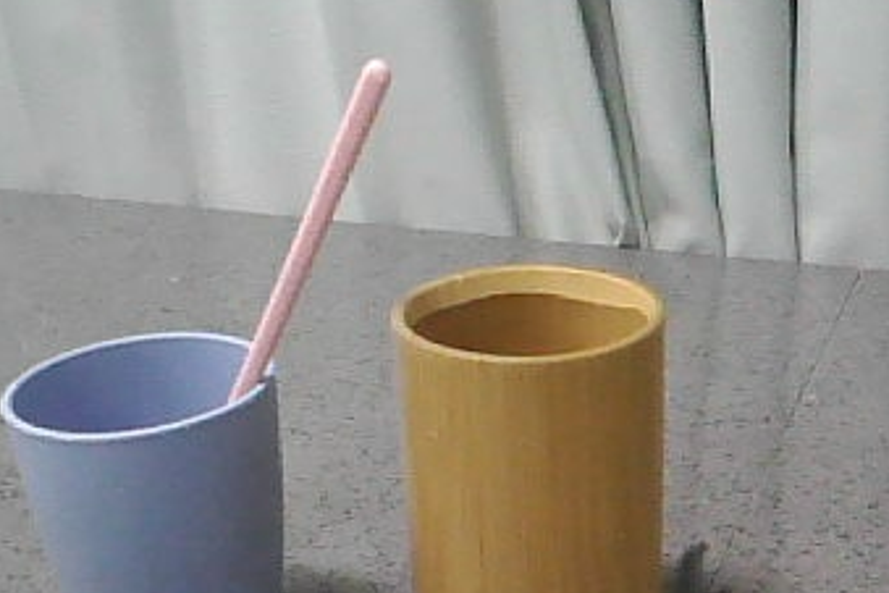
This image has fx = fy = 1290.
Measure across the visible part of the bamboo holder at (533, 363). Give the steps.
Physical span ≈ 7.4 cm
Edges: (410, 513), (661, 492)
Span in the image = √((661 - 410)² + (513 - 492)²) = 252 px
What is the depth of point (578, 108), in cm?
82.6
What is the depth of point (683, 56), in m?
0.797
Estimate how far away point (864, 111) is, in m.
0.776
